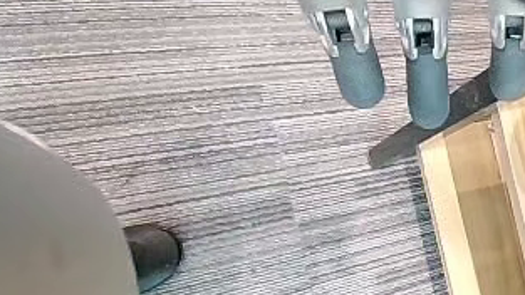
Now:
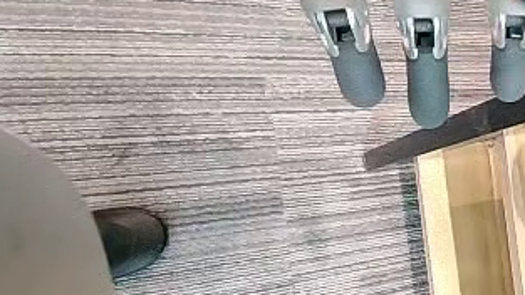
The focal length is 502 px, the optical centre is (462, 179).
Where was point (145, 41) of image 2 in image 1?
[141, 60]
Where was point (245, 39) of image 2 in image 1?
[239, 49]
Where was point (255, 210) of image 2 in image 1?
[266, 217]
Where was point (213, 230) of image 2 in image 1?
[226, 240]
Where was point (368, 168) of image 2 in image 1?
[373, 165]
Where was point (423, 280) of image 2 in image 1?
[440, 273]
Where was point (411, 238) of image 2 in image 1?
[424, 232]
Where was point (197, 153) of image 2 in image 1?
[202, 166]
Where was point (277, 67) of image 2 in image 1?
[273, 74]
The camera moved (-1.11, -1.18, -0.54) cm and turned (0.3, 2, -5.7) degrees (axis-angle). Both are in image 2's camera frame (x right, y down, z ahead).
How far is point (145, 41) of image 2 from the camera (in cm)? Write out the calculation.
In image 1: (141, 60)
Lens distortion: small
Without the rotation = (141, 60) rotated by (-0.3, -2, 5.7) degrees = (130, 27)
Parallax in x = 130 - 145 = -15 px
Pixels from centre = 130 - 462 = -332 px
Depth = (focal length × move right - pixels from centre × move ahead) / parallax = (502 × (-1.11) - (-332) × (-0.54)) / (-15) = (-557.22 - 179.28) / (-15) = -736.5 / (-15) = 49.1 cm
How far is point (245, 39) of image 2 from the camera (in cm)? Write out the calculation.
In image 1: (239, 49)
Lens distortion: small
Without the rotation = (239, 49) rotated by (-0.3, -2, 5.7) degrees = (232, 27)
Parallax in x = 232 - 245 = -13 px
Pixels from centre = 232 - 462 = -230 px
Depth = (focal length × move right - pixels from centre × move ahead) / parallax = (502 × (-1.11) - (-230) × (-0.54)) / (-13) = (-557.22 - 124.2) / (-13) = -681.42 / (-13) = 52.4 cm
